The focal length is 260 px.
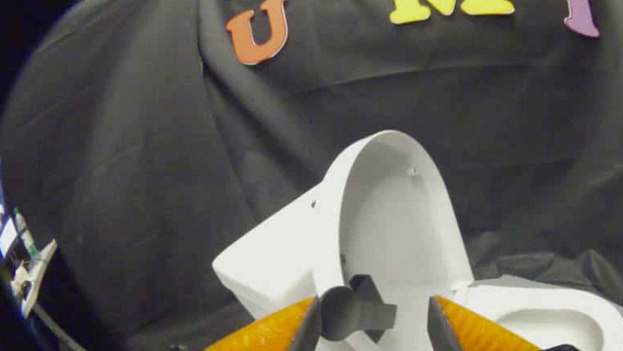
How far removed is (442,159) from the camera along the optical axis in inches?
33.30

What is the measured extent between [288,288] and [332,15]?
915 millimetres

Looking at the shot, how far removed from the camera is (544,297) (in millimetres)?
285

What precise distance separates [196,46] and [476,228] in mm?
1523

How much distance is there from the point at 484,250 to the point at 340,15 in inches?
48.37

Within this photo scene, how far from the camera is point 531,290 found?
12.57 inches

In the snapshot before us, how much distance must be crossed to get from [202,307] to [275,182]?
0.788 m

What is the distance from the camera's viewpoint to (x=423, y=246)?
41.3 centimetres

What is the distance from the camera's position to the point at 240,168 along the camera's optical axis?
116.3 cm

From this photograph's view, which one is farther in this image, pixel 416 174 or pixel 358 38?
pixel 358 38

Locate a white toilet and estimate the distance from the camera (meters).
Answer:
[275,260], 0.231 meters

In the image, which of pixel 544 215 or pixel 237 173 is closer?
pixel 544 215

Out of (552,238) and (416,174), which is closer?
(416,174)

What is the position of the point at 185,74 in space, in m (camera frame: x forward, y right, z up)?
(0.932, -0.567, 0.488)

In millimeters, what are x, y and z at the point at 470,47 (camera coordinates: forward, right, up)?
(597, 442, 474)

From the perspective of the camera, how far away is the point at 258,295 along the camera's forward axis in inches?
7.89

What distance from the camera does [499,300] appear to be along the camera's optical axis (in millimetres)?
344

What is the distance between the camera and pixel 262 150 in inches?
44.51
